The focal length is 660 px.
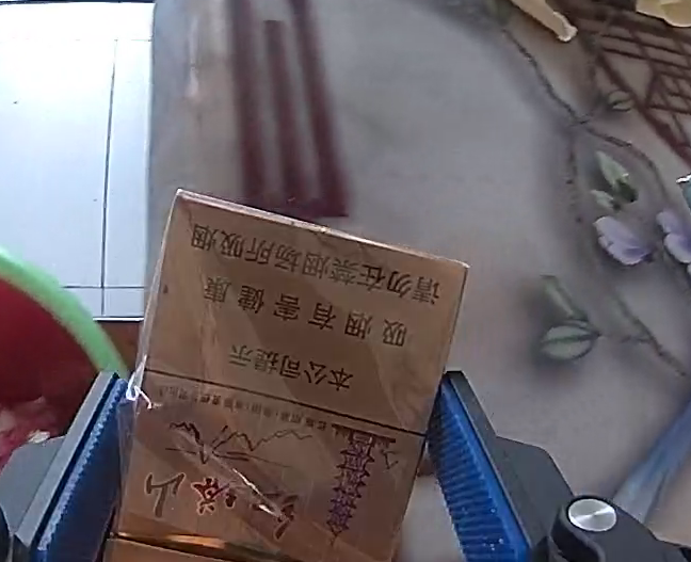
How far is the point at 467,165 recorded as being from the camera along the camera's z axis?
12.02 inches

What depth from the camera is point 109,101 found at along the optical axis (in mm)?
1186

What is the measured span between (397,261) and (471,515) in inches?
1.88

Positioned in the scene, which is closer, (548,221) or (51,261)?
(548,221)

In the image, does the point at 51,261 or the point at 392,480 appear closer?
the point at 392,480

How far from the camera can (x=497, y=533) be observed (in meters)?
0.082

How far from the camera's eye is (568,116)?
1.134 feet

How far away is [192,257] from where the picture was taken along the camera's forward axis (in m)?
0.112

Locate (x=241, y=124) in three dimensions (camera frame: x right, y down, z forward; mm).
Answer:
(-46, -69, 282)

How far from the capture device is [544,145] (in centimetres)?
32.9

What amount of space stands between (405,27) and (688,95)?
214 millimetres

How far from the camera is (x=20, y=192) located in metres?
1.047

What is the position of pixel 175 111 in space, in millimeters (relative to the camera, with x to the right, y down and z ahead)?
(-79, -79, 292)

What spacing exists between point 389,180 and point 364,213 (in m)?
0.024

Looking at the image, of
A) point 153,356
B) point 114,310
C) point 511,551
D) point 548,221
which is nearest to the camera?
point 511,551

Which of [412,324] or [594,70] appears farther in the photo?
[594,70]

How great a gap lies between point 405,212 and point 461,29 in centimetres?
14.7

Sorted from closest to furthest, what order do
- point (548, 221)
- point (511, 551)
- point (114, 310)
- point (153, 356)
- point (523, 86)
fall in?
point (511, 551), point (153, 356), point (548, 221), point (523, 86), point (114, 310)

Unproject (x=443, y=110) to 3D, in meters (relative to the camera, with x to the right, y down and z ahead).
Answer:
(0.050, -0.085, 0.320)

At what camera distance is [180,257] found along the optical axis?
11.2 centimetres

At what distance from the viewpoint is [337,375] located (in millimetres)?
115

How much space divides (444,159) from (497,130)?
0.140 feet

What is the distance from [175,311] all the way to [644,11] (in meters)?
0.464
